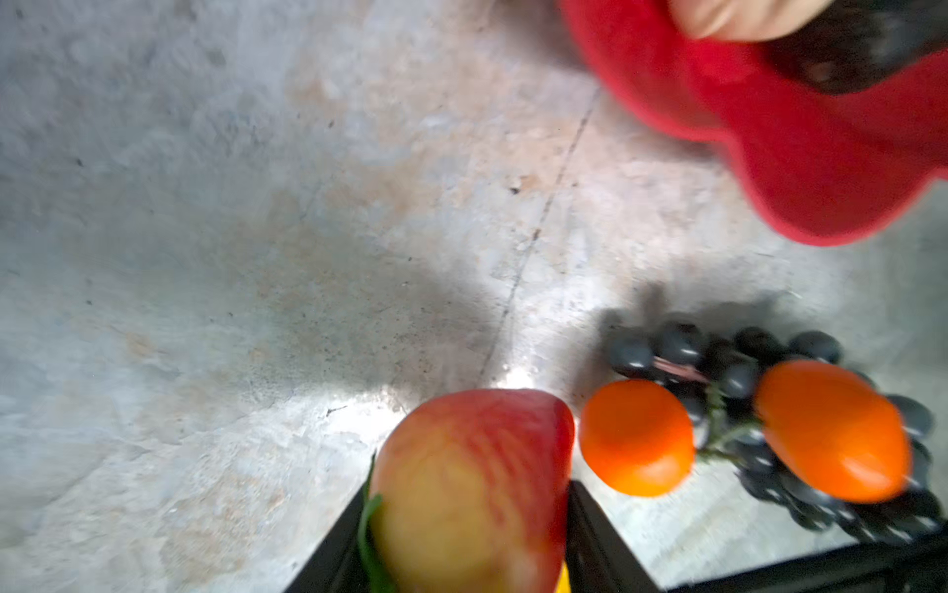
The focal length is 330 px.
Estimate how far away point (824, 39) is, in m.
0.113
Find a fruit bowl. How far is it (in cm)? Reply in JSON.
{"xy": [834, 161], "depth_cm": 11.9}
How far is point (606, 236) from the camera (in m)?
0.146
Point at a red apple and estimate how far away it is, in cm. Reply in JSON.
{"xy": [472, 464], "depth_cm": 7.1}
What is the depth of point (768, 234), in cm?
16.4
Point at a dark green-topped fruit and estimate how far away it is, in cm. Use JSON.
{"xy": [854, 52], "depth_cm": 10.9}
